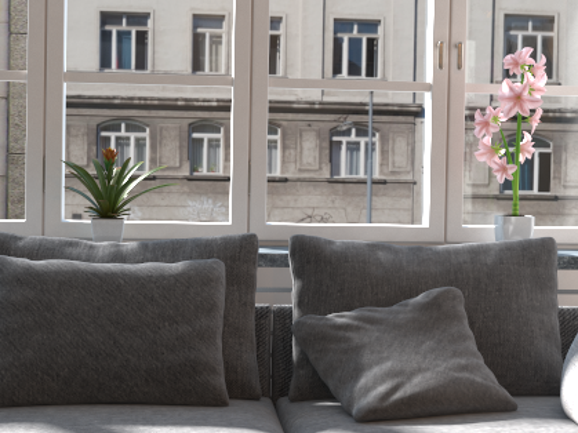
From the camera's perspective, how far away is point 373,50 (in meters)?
57.2

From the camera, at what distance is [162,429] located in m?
3.00

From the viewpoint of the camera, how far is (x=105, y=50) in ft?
194

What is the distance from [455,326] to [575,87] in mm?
1262

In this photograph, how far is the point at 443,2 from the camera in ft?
13.8

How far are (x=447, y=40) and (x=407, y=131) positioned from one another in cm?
5297

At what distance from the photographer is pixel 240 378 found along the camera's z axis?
3.46 meters

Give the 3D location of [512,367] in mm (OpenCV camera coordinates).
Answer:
(647, 437, 3522)

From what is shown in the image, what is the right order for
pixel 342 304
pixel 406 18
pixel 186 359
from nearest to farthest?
pixel 186 359, pixel 342 304, pixel 406 18

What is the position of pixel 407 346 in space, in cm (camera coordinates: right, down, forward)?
(32, 36, 333)

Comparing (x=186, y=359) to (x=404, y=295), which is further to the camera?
(x=404, y=295)

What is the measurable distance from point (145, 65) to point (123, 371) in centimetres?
5668

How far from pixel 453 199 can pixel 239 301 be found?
1.05 meters

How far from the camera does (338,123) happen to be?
5756cm

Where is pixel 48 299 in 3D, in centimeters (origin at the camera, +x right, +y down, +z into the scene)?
(-65, 23, 334)

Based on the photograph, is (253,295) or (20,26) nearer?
(253,295)

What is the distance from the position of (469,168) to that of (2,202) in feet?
73.1

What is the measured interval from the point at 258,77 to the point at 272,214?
5396 cm

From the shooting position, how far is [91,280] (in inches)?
133

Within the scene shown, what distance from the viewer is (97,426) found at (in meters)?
3.01

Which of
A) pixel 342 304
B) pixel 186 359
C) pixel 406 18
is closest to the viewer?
pixel 186 359

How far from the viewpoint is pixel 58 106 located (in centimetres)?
410
